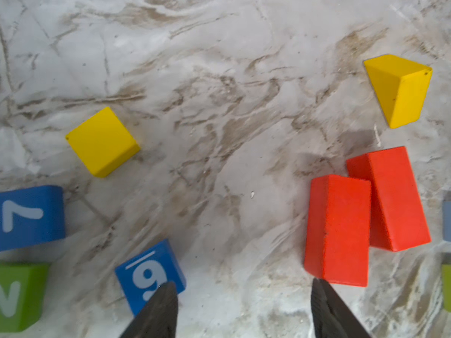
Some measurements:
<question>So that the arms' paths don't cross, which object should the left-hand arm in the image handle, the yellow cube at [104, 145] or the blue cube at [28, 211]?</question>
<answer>The blue cube</answer>
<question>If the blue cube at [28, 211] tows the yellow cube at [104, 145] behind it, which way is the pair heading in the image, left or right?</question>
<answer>Left</answer>
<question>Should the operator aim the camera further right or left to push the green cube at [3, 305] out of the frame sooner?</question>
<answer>Right</answer>
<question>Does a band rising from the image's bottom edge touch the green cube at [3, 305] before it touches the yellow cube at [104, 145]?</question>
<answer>Yes</answer>
